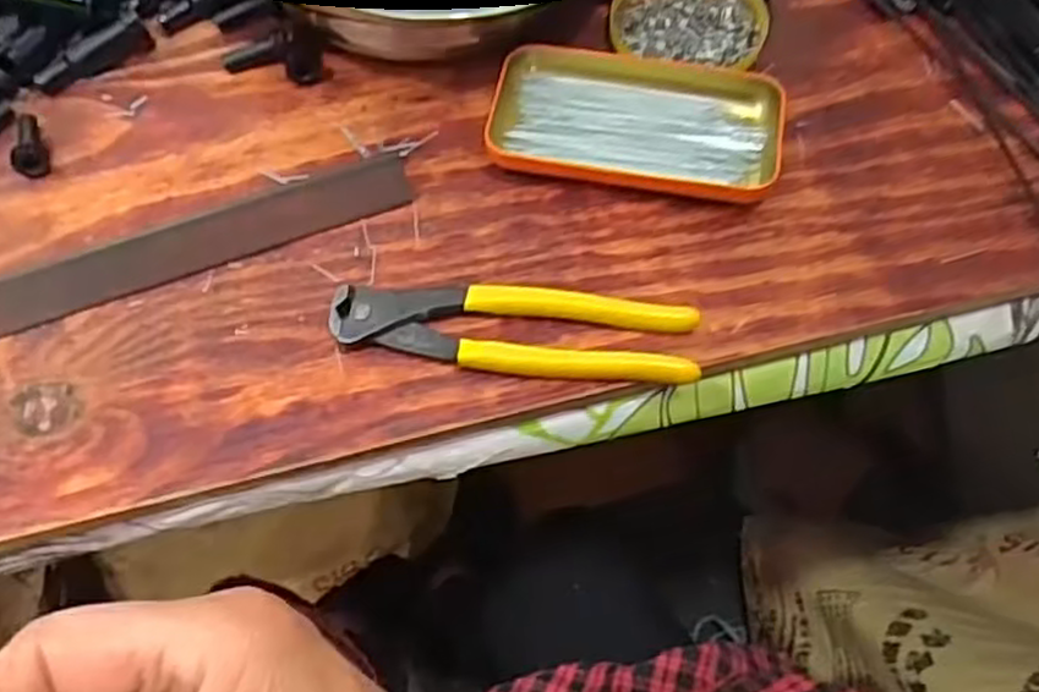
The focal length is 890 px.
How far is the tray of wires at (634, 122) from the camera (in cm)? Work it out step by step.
Edges: (492, 101), (782, 144)
Actual size across the line of sight ≈ 15.0 cm
Size in the image = √((782 - 492)² + (144 - 101)²) = 293 px
Distance = focal length · actual size / size in the image = 890 · 15.0 / 293 = 45.6 cm
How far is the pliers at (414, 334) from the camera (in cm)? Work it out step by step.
Edges: (330, 334), (695, 362)
Actual size across the line of sight ≈ 16.7 cm
Size in the image = √((695 - 330)² + (362 - 334)²) = 366 px
Distance = focal length · actual size / size in the image = 890 · 16.7 / 366 = 40.6 cm
